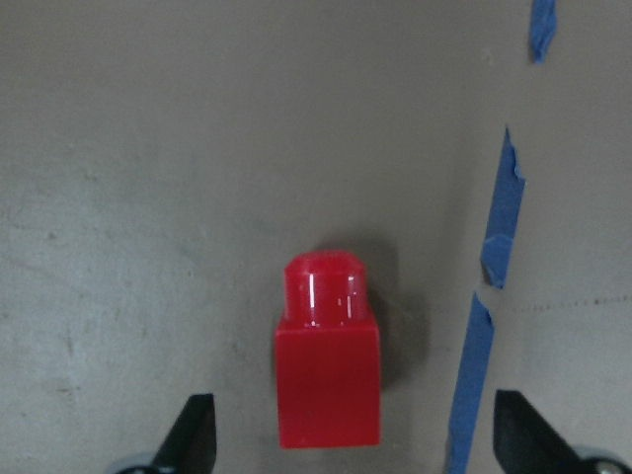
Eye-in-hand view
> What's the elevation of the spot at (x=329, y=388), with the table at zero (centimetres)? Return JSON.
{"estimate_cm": 3.2}
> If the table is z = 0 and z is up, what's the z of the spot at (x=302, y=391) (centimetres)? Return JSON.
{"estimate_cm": 3.2}
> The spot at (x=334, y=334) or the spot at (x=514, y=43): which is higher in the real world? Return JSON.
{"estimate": "spot at (x=334, y=334)"}
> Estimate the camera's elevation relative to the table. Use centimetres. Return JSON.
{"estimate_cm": 16.2}
